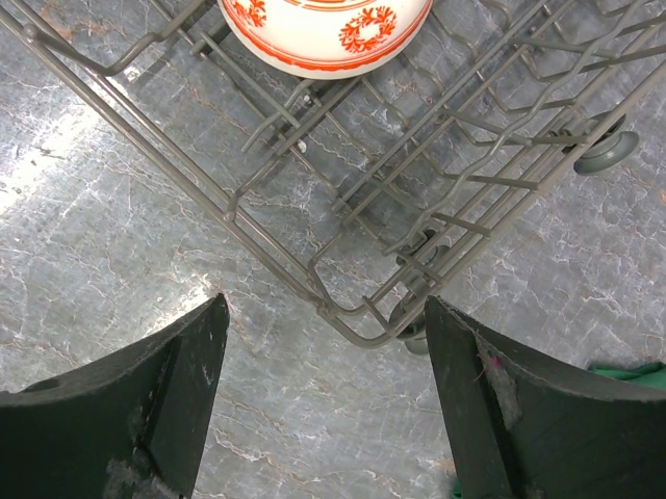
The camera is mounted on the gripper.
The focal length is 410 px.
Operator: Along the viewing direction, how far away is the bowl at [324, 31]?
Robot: Around 0.177 m.
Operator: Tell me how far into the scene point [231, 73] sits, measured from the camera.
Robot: Around 0.226 m.
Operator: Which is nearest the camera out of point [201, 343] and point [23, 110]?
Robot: Point [201, 343].
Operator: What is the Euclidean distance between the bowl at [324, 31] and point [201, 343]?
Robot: Around 0.141 m.
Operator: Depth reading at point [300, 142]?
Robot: Around 0.243 m.
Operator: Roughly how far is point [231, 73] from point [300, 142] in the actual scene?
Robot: Around 0.054 m.
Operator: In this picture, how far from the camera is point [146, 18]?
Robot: Around 0.212 m.
